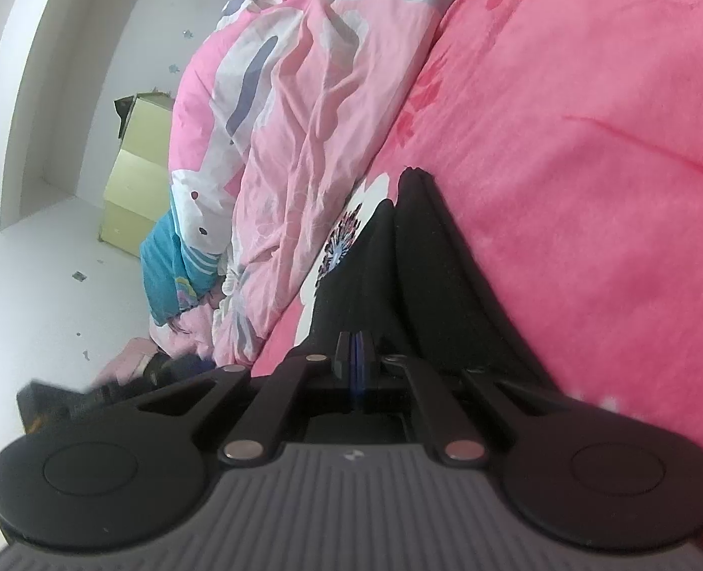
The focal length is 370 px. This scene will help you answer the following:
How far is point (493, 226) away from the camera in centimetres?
14.4

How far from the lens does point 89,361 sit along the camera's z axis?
1514mm

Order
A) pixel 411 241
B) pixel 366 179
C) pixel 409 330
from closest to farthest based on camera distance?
pixel 409 330 < pixel 411 241 < pixel 366 179

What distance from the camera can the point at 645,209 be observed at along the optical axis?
7.4 cm

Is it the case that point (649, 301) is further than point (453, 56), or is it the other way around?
point (453, 56)

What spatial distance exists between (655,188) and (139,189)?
8.247 feet

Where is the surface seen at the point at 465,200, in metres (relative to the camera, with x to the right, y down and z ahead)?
(0.055, -0.041, 0.173)

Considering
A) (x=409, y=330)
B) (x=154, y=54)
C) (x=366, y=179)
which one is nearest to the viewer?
(x=409, y=330)

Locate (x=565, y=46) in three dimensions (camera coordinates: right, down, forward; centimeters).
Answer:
(10.0, -10.8, 12.7)

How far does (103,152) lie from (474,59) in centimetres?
300.1

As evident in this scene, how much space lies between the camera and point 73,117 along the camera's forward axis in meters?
2.12

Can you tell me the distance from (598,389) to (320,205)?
1.451ft

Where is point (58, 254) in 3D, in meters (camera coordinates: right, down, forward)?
(-1.929, -0.150, 1.917)

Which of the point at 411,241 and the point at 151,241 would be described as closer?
the point at 411,241

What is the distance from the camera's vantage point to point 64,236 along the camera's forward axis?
6.788ft

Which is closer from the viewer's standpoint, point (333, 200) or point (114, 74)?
point (333, 200)

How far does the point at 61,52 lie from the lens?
1.75 meters

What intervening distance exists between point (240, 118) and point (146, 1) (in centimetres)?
224.7

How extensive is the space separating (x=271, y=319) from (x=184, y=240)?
430 millimetres

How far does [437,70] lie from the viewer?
0.34 m

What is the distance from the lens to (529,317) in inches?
4.17

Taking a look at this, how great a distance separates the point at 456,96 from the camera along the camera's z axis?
252 millimetres

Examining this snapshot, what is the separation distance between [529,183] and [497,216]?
0.02 meters
